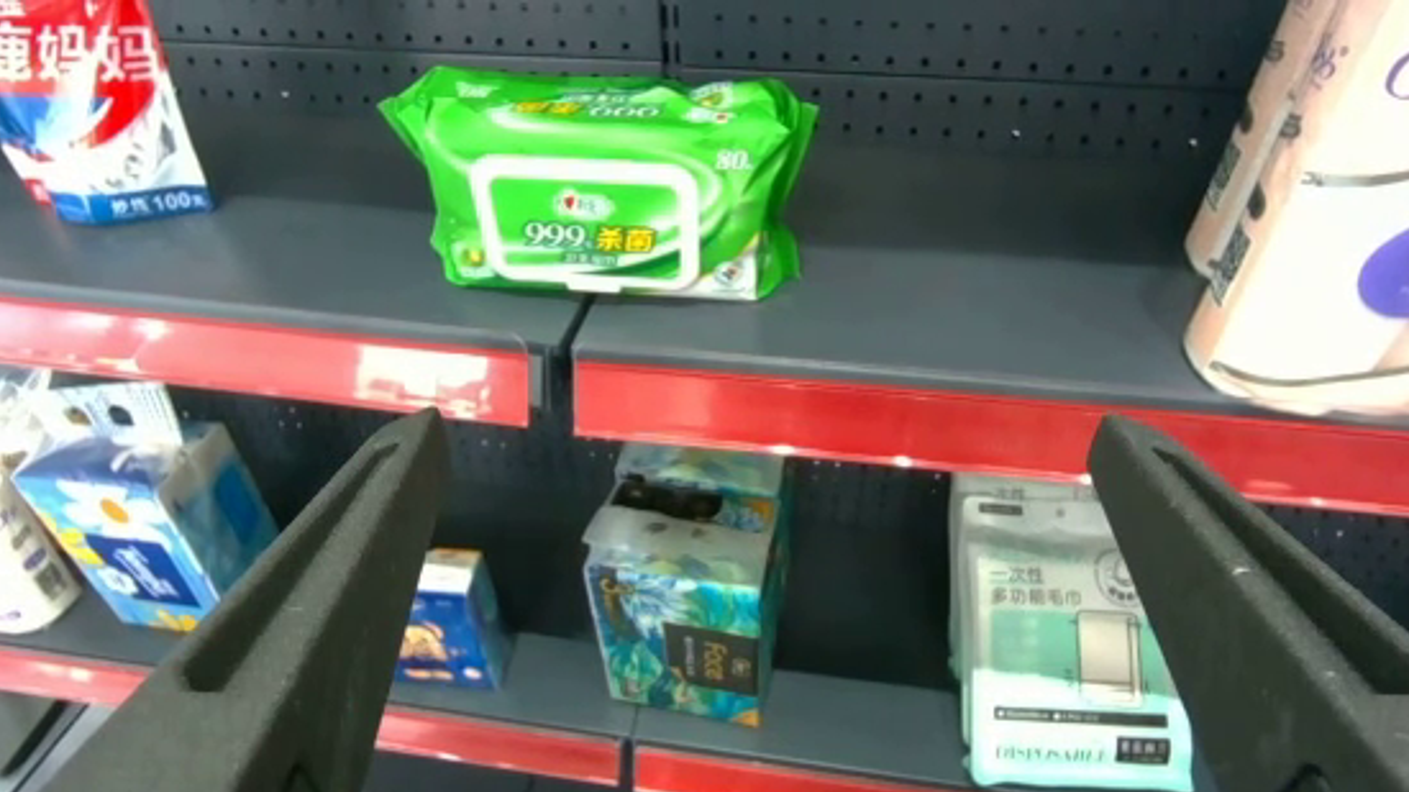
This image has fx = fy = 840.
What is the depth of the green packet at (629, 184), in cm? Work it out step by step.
Actual size ≈ 18.5 cm
Opposite edges: (428, 176), (789, 191)
Apparent size = √((789 − 428)² + (191 − 176)²) = 361 px
Distance = focal length × actual size ÷ apparent size = 840 × 18.5 ÷ 361 = 43.0 cm
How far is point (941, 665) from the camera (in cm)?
75.2
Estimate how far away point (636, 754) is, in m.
0.694
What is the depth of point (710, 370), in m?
0.429
